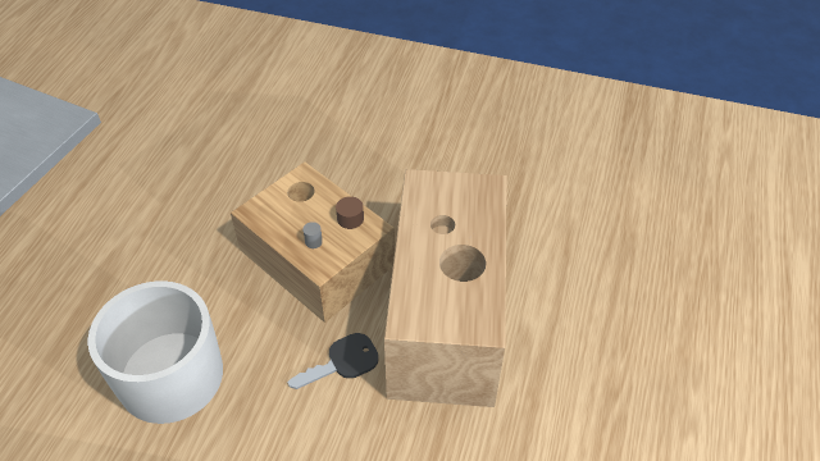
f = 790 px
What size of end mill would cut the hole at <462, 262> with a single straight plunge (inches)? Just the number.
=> 1.0
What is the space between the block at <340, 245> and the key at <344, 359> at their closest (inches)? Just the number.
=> 0.7
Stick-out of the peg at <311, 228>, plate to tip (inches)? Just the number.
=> 0.5
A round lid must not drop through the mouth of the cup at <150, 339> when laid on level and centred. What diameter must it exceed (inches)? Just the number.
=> 2.2
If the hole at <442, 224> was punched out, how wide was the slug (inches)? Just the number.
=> 0.6
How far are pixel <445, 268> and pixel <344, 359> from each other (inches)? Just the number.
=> 3.2
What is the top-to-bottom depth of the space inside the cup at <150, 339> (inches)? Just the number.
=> 1.8
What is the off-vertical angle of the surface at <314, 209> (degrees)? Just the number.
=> 90
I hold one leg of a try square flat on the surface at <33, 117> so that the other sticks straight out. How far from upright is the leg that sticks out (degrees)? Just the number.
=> 0
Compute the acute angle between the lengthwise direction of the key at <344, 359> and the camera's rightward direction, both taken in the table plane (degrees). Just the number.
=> 28
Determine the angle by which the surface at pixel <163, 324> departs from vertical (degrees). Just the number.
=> 3
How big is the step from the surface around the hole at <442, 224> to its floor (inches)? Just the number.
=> 0.4
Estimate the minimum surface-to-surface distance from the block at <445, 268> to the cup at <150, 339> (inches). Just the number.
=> 3.8
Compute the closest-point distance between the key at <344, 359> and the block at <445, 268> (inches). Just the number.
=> 0.3
